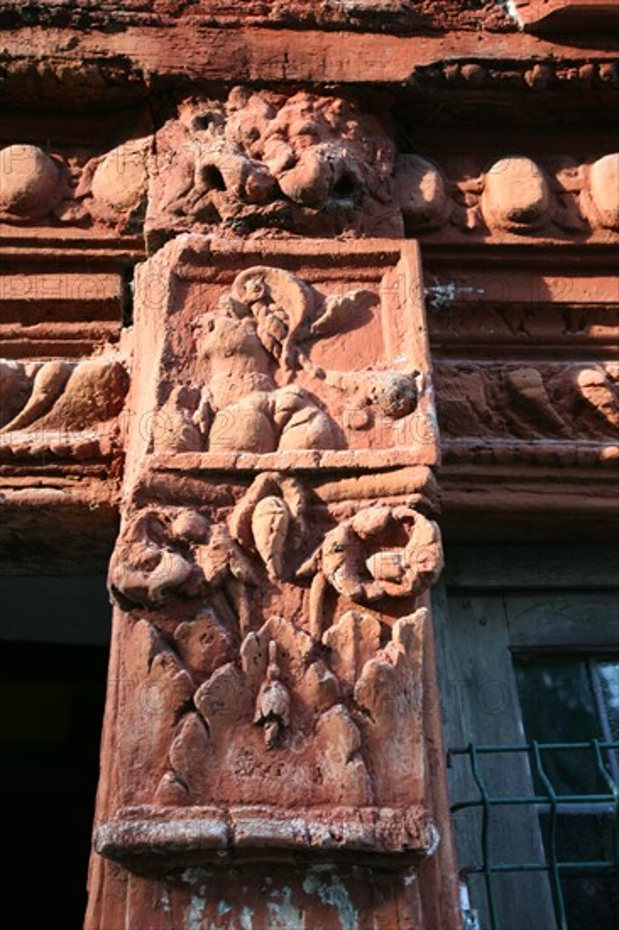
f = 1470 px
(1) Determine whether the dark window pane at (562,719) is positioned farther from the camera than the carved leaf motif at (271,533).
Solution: yes
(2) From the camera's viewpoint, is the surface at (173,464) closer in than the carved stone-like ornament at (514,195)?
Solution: yes
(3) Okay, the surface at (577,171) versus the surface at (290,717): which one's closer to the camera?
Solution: the surface at (290,717)
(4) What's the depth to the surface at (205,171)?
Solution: 151 cm
